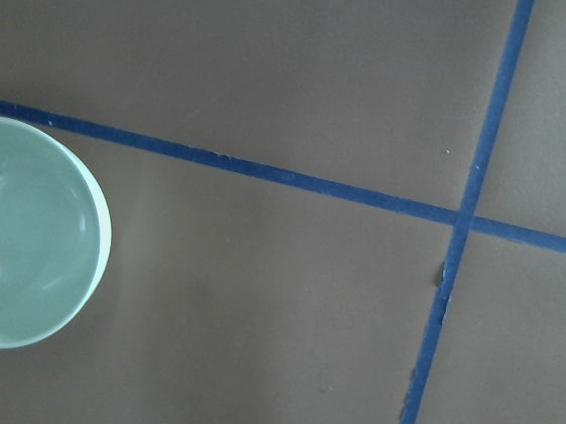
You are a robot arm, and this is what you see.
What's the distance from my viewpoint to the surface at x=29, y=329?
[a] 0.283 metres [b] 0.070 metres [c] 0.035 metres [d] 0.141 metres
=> a
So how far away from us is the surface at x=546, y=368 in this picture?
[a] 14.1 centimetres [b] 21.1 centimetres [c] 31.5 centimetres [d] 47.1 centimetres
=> c
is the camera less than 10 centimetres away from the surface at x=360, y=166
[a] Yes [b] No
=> b
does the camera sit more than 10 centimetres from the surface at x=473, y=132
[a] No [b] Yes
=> b
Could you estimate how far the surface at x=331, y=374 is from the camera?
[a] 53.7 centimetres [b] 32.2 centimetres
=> b
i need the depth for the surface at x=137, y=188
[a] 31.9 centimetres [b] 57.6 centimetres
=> a
